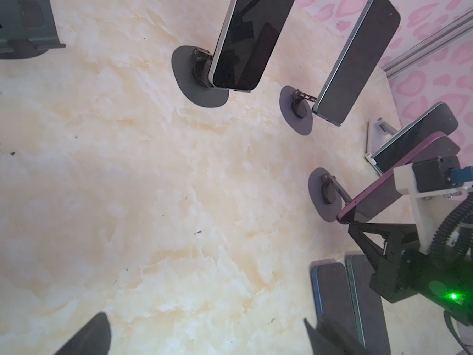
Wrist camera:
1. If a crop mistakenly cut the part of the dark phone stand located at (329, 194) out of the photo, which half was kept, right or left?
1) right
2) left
2)
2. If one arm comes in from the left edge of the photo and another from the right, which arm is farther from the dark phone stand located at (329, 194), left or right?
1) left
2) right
1)
